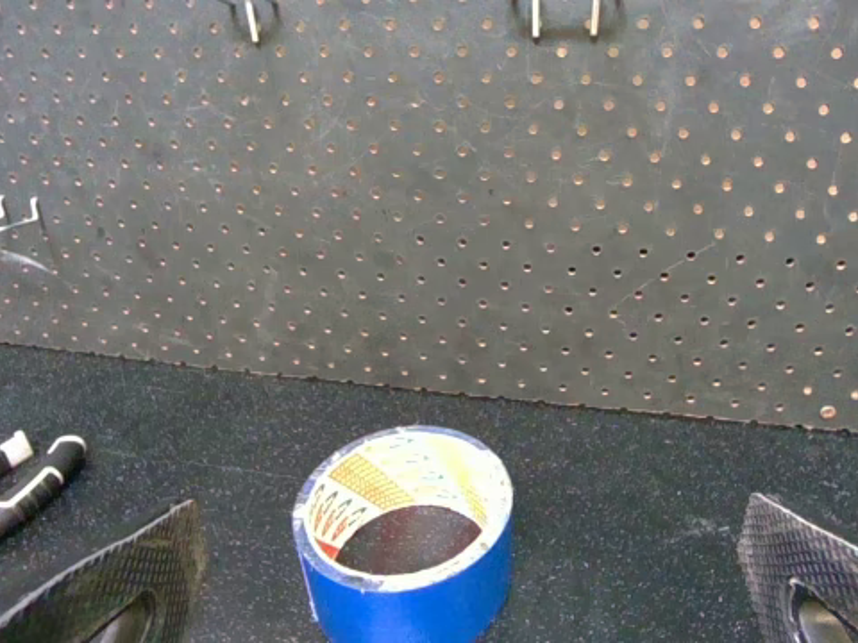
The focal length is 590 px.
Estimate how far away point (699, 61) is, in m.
0.286
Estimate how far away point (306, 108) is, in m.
0.335
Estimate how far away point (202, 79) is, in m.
0.339
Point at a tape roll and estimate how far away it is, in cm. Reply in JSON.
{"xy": [401, 511], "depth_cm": 29.2}
